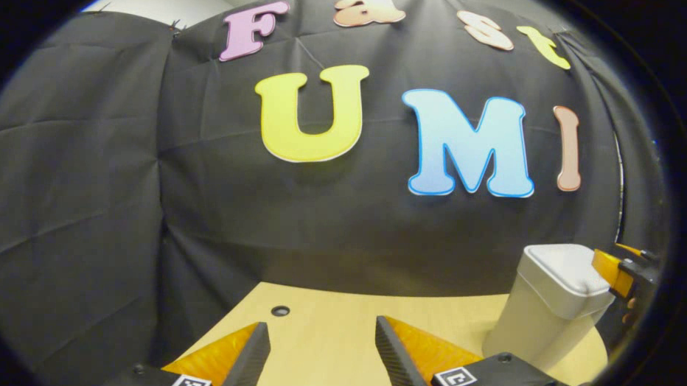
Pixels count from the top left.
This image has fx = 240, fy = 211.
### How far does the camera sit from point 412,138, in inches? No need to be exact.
26 inches

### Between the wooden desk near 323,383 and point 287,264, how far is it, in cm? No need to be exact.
48 centimeters

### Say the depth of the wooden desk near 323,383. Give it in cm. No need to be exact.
34 centimeters

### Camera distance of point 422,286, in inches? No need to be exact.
28 inches

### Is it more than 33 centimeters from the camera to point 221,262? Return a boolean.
True

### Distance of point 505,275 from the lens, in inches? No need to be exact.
26 inches

